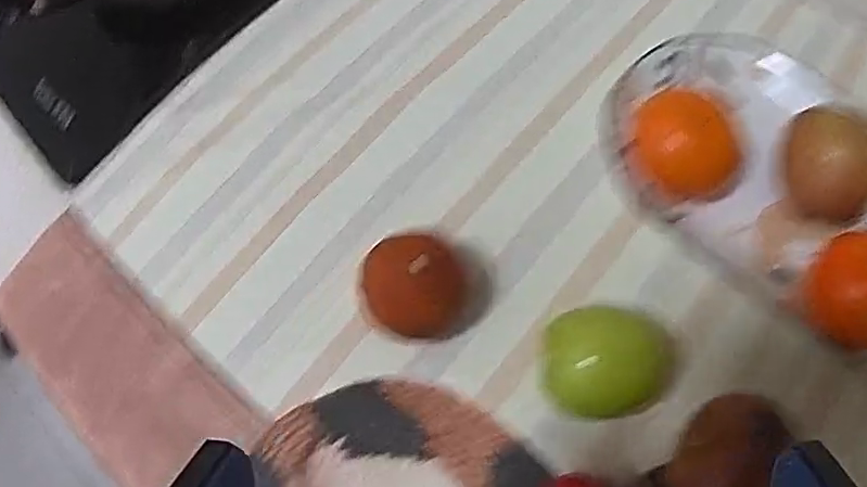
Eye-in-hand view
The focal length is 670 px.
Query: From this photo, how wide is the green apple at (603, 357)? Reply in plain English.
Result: The real-world width of the green apple at (603, 357) is close to 2.4 inches.
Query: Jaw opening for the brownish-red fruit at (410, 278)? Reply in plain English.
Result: The real-world width of the brownish-red fruit at (410, 278) is close to 2.1 inches.
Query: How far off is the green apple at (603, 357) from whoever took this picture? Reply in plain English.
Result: The image puts the green apple at (603, 357) at a depth of 11.5 inches.
